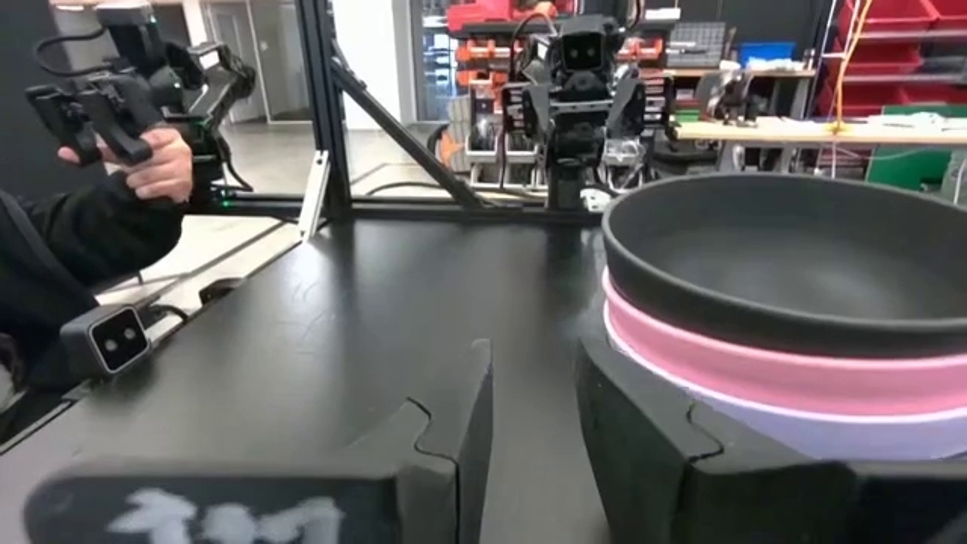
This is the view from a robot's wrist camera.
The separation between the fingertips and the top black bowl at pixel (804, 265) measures 193 mm.
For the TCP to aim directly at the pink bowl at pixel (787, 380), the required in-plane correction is 84 mm right and 28 mm down.
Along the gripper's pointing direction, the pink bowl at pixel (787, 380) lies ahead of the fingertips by 35 mm.
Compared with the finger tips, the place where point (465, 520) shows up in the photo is lower.
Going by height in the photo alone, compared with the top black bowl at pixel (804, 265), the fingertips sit lower.
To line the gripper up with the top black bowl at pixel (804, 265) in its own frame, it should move 144 mm right and 23 mm down.
